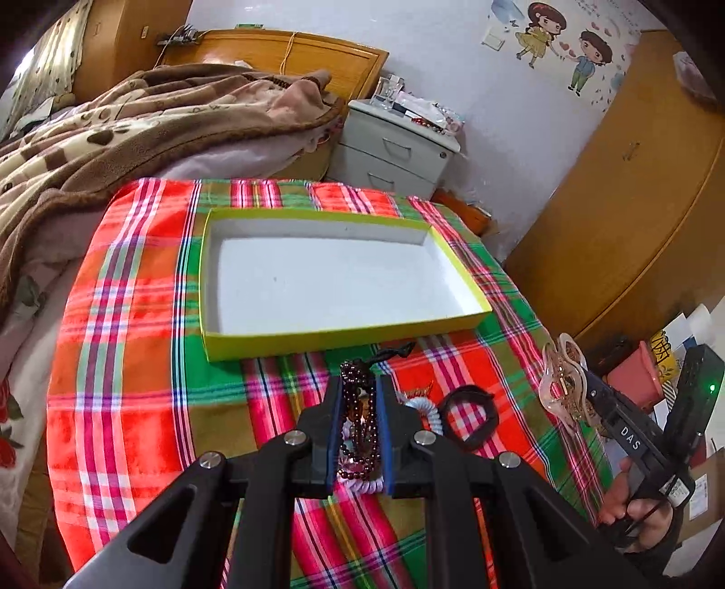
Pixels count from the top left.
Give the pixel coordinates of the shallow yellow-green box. <317, 341>
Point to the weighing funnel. No weighing funnel in view, so I can't say.
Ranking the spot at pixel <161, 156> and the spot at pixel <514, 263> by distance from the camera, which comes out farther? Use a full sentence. From the camera's viewpoint, the farther of the spot at pixel <161, 156> and the spot at pixel <514, 263> is the spot at pixel <514, 263>.
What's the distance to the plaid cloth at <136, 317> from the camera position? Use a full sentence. The plaid cloth at <136, 317> is at a depth of 6.7 inches.
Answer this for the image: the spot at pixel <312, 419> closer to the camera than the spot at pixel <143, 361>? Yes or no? Yes
